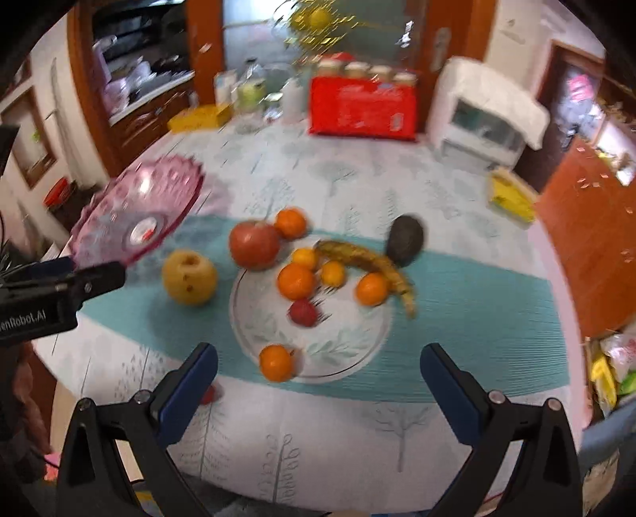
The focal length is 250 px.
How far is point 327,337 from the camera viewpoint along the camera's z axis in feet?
0.897

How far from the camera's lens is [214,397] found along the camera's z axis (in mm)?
224

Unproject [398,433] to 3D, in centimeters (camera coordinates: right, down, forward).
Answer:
(8.7, 17.4, 21.4)

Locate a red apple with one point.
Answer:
[254, 245]

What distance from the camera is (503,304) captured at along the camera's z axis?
0.309 meters

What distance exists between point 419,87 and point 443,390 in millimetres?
746

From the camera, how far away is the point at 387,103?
474 millimetres

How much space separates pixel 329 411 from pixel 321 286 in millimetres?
152

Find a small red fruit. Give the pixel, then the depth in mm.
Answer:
[303, 312], 261 mm

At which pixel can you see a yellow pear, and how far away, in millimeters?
(189, 278), 240 millimeters

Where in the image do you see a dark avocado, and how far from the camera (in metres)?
[405,240], 0.307 metres

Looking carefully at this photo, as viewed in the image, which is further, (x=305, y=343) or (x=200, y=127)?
(x=200, y=127)

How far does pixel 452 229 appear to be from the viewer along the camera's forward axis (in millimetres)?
389

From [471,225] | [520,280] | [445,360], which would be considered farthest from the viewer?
[471,225]

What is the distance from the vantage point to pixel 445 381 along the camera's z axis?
0.086 m

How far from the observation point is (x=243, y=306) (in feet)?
0.938

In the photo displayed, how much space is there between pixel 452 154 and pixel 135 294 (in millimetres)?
731

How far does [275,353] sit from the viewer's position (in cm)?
22.7

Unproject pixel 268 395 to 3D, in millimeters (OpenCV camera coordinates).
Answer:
(-53, 129, 232)

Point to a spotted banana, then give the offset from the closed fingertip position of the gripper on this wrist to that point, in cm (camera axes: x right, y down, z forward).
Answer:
(369, 264), offset (6.2, -4.8, 17.0)

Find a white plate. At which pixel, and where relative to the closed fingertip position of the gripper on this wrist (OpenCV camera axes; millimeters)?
(346, 338), offset (30, 39, 144)

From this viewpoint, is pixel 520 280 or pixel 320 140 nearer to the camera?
pixel 520 280

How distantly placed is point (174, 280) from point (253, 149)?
0.383 m
